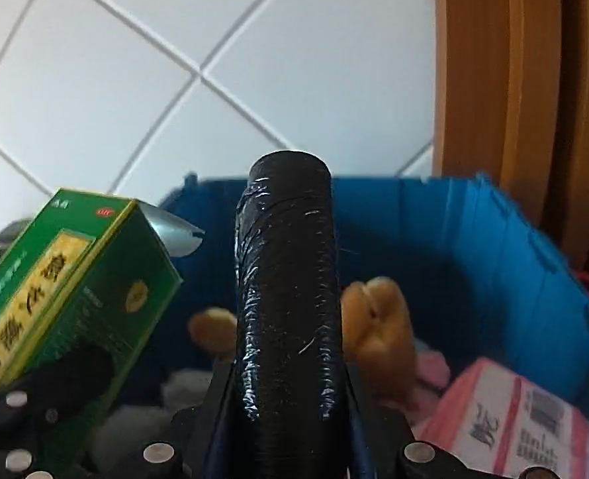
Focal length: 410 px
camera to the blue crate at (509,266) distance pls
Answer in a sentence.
The depth of the blue crate at (509,266) is 369 mm.
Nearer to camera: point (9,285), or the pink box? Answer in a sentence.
Between the pink box and point (9,285), the nearer to the camera turns out to be point (9,285).
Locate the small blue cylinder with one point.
This photo doesn't show any small blue cylinder.
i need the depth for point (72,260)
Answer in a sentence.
Measured from the camera, point (72,260) is 127 mm away.
